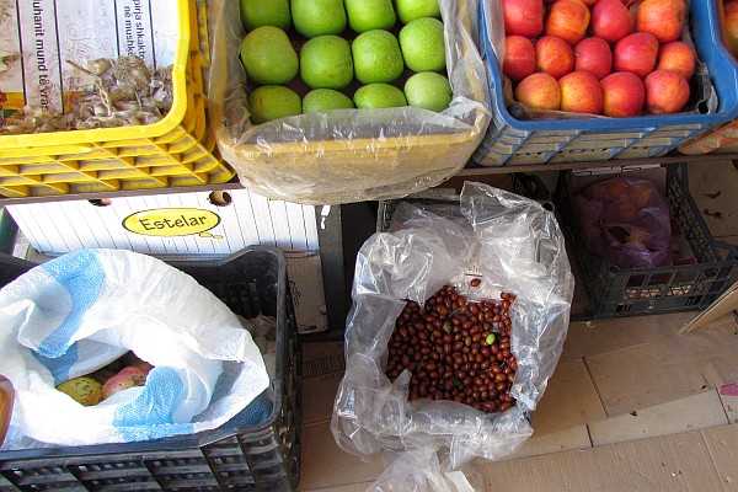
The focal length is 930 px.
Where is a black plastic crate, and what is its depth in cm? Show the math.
Location: (657, 279)
Edge pixels: (571, 249), (737, 271)
Span in the image = √((737 - 571)² + (271 - 249)²) = 167 px
Real span ≈ 29.2 cm
Distance from the camera = focal length × real span / span in the image = 930 × 29.2 / 167 = 162.6 cm
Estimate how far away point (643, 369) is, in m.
1.614
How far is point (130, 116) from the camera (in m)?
1.164
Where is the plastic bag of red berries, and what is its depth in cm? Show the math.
Location: (454, 327)
Edge pixels: (395, 450), (515, 194)
Span in the image = √((515 - 395)² + (450 - 194)²) = 283 px
Real span ≈ 44.5 cm
Distance from the camera = focal length × real span / span in the image = 930 × 44.5 / 283 = 146.2 cm
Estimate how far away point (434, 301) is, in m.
1.526
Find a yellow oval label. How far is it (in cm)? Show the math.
Location: (171, 222)
Edge pixels: (123, 223), (219, 220)
Span in the image = √((219 - 123)² + (223 - 220)²) = 96 px
Real span ≈ 14.1 cm
Distance from the camera = focal length × real span / span in the image = 930 × 14.1 / 96 = 136.6 cm
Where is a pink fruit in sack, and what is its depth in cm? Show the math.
Location: (124, 380)
Edge pixels: (102, 391), (146, 370)
Span in the image = √((146 - 102)² + (391 - 370)²) = 49 px
Real span ≈ 7.0 cm
Distance from the camera = focal length × real span / span in the image = 930 × 7.0 / 49 = 132.9 cm
